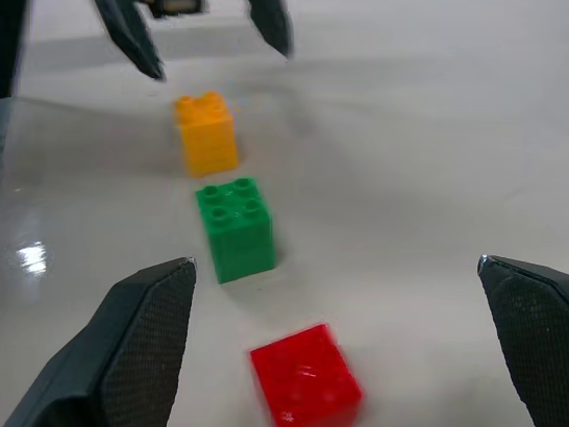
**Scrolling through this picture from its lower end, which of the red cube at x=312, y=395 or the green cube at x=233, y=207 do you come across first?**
the red cube

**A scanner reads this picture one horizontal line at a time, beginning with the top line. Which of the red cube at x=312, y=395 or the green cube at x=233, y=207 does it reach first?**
the green cube

